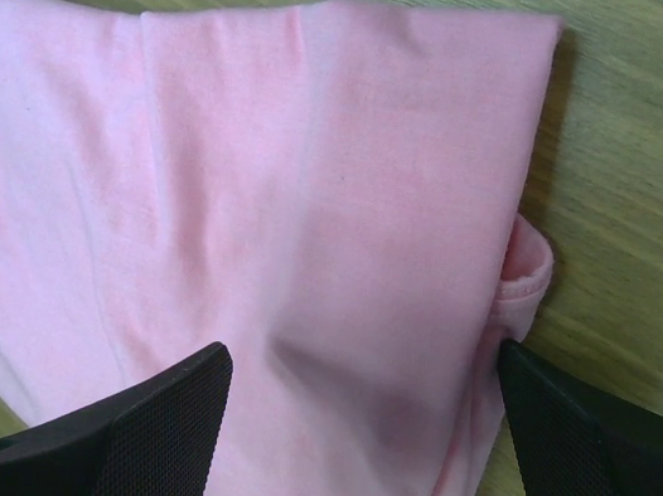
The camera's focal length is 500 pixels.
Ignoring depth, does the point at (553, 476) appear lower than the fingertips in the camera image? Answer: yes
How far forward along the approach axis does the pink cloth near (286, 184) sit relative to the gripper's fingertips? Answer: 44 millimetres
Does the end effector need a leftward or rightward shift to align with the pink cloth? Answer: left
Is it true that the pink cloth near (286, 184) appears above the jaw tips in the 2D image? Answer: yes
